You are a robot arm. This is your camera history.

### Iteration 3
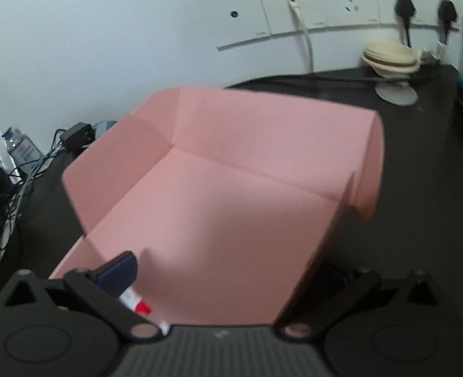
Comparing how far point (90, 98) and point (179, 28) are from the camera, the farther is point (90, 98).
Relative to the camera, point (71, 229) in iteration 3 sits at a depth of 0.295 metres.

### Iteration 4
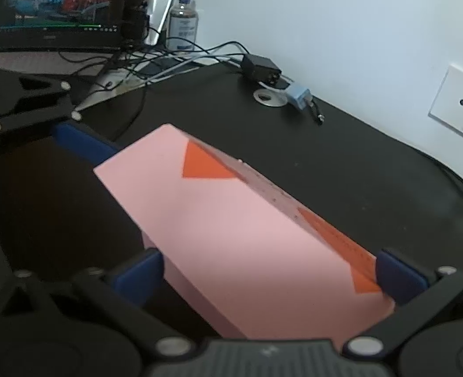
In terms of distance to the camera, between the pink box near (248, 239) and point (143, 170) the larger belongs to point (143, 170).
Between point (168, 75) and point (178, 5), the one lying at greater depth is point (178, 5).
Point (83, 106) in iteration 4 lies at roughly 0.465 metres from the camera.
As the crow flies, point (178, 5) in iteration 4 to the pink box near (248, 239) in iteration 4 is 0.699 metres.
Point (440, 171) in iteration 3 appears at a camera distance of 0.190 metres.
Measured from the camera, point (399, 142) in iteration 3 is 0.227 metres away.
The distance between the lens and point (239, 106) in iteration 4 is 0.497 metres.
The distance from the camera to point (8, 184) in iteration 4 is 0.310 metres.
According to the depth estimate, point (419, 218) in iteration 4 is 0.362 metres from the camera.
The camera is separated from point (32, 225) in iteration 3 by 0.336 metres.
